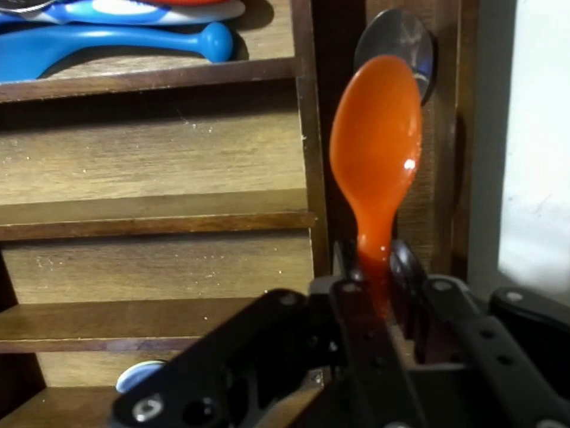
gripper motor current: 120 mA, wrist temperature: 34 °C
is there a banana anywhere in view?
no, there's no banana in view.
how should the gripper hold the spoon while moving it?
keep a firm but gentle grip on the handle and lift it clear of the dividers before moving sideways.
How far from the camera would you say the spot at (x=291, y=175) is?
The image puts the spot at (x=291, y=175) at a depth of 25.3 centimeters.
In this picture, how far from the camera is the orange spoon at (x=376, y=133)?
Relative to the camera, the orange spoon at (x=376, y=133) sits at a depth of 15.1 centimeters.
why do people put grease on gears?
grease cuts down friction and wear so the gears turn smoothly and last longer.
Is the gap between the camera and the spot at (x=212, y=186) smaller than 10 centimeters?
No.
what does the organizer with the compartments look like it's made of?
it looks like it's made of brown wood.
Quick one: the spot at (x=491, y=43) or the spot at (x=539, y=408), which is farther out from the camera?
Ranking the spot at (x=539, y=408) and the spot at (x=491, y=43) by depth, the farther comes out as the spot at (x=491, y=43).
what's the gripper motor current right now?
120 mA
